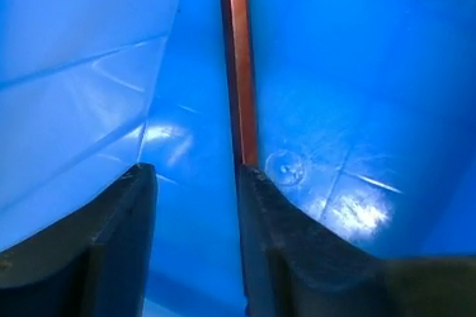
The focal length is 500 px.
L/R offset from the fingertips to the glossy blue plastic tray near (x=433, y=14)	Right 8 centimeters.
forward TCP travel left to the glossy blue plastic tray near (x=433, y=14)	6 centimeters.
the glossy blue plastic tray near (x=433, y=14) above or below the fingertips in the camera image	Above.
